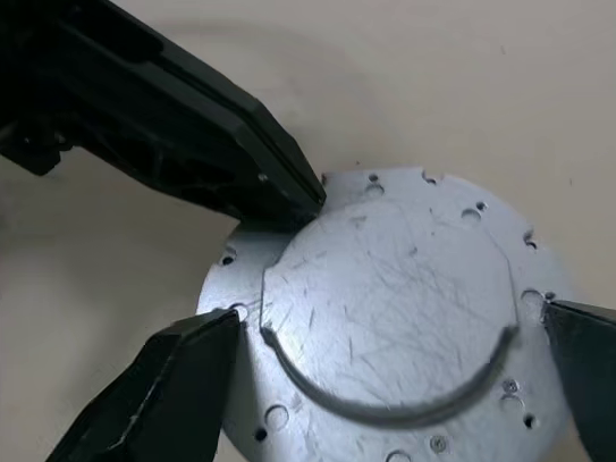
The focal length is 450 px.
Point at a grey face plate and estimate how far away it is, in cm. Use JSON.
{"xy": [396, 383], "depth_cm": 8.8}
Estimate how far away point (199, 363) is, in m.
0.079
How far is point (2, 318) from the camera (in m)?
0.137
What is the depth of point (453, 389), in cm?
8.8
